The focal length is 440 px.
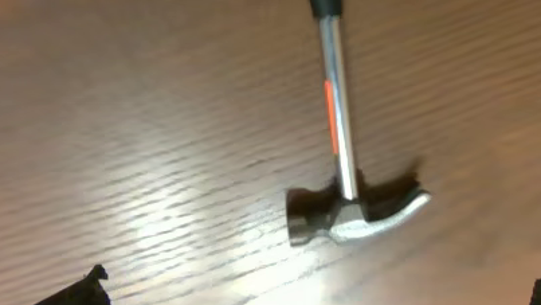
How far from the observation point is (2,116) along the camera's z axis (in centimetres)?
19.2

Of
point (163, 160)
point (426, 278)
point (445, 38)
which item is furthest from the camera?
point (426, 278)

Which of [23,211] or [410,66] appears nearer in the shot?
[410,66]

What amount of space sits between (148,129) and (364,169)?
0.321ft

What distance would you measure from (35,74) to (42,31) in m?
0.018

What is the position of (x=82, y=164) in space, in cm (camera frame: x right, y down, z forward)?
(-8.1, 0.5, 20.0)

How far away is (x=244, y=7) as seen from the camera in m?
0.175

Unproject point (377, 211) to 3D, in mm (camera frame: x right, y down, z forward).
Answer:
(52, 28, 204)

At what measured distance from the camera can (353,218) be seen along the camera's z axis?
20.0 centimetres

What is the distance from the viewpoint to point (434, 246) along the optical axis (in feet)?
0.710

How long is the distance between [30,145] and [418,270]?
0.193 metres

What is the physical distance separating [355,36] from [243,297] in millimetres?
140

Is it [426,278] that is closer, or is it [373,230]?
[373,230]

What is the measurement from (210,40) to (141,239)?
0.100 metres

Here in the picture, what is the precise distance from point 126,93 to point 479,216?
0.577 ft

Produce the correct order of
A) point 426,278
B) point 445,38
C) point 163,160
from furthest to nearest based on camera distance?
1. point 426,278
2. point 163,160
3. point 445,38

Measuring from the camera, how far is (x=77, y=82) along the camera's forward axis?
18.7 cm

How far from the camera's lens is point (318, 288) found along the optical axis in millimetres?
225

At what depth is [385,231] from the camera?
21.3 cm

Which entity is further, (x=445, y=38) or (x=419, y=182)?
(x=419, y=182)

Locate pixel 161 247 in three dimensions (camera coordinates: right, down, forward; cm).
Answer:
(-5.1, 4.6, 21.6)

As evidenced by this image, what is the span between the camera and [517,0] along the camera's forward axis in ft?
0.565

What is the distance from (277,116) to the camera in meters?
0.192
